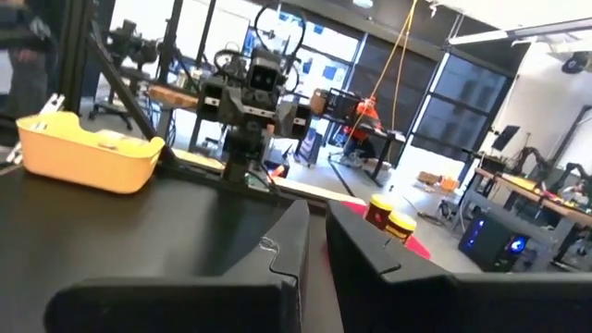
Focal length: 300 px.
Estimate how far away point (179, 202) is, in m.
0.563
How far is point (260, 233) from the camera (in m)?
0.551
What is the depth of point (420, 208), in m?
4.083
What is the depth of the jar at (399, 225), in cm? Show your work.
Physical size: about 4.7 cm
Edge pixels: (389, 218), (412, 233)
Apparent size = sqrt((412 - 389)^2 + (233 - 218)^2) = 27 px
Distance from the camera = focal length * physical size / apparent size = 300 * 4.7 / 27 = 52.2 cm
